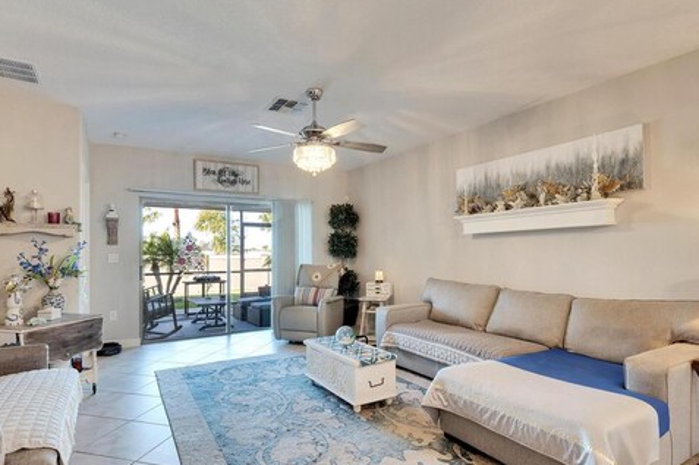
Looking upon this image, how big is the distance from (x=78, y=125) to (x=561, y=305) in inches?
186

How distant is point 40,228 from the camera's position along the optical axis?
317 centimetres

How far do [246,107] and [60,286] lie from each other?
244 centimetres

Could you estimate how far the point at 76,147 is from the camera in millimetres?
3471

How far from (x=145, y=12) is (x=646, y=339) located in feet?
12.7

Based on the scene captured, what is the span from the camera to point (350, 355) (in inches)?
120

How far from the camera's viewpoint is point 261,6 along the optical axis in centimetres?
217

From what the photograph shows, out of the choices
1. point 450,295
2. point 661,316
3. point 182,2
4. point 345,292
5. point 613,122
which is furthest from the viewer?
point 345,292

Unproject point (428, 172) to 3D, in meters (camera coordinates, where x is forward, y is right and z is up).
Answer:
(5.11, 1.01, 0.77)

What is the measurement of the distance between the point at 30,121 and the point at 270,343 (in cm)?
362

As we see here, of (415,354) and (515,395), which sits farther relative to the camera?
(415,354)

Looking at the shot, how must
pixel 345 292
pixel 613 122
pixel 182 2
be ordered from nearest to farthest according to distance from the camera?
pixel 182 2 → pixel 613 122 → pixel 345 292

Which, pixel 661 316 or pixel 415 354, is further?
pixel 415 354

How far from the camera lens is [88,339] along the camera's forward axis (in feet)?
10.0

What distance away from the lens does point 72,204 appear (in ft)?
11.3

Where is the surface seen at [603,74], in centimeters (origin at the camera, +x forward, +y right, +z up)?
(327, 201, 126)

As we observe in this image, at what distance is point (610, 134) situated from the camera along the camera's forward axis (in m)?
3.35

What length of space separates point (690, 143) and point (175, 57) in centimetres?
374

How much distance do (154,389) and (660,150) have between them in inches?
184

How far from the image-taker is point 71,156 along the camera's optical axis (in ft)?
11.3

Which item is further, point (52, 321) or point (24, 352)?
point (52, 321)

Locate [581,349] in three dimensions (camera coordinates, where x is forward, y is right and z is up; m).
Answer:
(3.11, 1.82, -0.94)

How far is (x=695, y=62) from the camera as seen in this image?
294 centimetres
